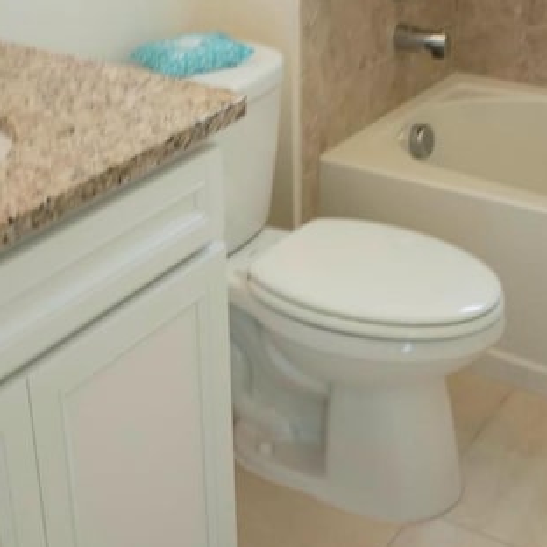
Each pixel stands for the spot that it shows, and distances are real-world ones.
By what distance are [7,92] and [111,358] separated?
0.38 meters

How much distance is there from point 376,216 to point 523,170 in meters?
0.56

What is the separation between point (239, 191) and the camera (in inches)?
84.7

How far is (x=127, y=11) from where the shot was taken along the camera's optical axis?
216 centimetres

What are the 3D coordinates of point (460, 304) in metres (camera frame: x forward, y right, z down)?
(1.96, 0.31, 0.05)

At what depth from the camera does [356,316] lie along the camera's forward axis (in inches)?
76.9

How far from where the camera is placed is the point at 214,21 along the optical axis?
2.36 metres

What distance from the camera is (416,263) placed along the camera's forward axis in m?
2.09

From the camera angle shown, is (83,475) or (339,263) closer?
(83,475)

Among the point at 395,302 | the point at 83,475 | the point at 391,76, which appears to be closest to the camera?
the point at 83,475

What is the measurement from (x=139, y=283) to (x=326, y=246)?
0.73 m

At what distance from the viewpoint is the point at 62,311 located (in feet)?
4.42

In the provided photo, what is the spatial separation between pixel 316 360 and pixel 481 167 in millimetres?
1023

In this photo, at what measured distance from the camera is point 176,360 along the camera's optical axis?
1573 millimetres

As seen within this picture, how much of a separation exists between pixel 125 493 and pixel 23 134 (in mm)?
483

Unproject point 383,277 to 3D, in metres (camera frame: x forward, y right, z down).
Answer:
(2.04, 0.19, 0.01)

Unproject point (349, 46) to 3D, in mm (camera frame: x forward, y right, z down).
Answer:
(2470, 161, -479)

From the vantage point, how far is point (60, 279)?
4.40 feet

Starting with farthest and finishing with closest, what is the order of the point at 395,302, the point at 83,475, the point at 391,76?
the point at 391,76, the point at 395,302, the point at 83,475

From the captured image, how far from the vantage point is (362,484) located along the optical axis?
2214 mm

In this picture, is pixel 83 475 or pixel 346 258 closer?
pixel 83 475

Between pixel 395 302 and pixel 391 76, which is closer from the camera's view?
pixel 395 302

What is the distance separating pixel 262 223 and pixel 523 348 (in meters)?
0.65
